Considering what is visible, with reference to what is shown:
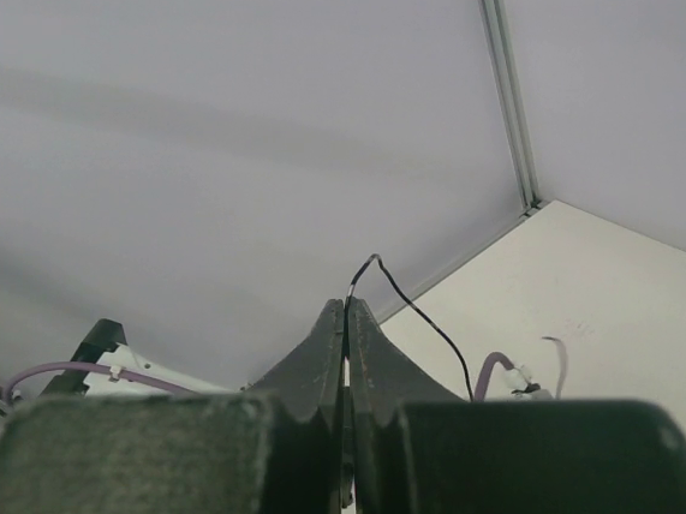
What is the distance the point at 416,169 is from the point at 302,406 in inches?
33.65

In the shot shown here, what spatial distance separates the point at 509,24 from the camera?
0.81m

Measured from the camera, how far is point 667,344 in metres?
0.66

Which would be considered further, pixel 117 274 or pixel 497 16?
pixel 497 16

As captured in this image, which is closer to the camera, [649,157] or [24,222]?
[24,222]

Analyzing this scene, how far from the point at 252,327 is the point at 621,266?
26.26 inches

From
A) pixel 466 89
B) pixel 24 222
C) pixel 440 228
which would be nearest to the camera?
pixel 24 222

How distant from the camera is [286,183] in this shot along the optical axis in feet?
2.58

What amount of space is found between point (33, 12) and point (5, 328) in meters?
0.44

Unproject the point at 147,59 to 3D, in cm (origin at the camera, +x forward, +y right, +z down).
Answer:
(62.2, -26.1, -26.4)

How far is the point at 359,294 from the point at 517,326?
316mm

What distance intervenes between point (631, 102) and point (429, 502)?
82.8 cm

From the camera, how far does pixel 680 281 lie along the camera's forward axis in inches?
28.72

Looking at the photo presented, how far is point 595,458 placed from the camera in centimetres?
3.1

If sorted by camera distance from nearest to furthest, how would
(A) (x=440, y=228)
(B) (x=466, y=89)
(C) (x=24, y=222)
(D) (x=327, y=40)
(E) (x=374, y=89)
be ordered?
(C) (x=24, y=222) → (D) (x=327, y=40) → (E) (x=374, y=89) → (B) (x=466, y=89) → (A) (x=440, y=228)

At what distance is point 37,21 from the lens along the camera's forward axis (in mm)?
557

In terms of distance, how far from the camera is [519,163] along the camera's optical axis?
98.8 cm

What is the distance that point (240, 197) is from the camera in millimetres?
764

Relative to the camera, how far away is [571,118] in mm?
814

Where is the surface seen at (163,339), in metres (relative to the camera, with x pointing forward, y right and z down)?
(0.839, -0.319, 0.146)

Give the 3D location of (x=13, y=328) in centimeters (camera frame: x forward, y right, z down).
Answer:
(69.9, -48.9, 10.6)

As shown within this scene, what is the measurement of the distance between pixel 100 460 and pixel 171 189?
2.397 ft

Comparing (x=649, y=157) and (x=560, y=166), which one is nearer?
(x=649, y=157)
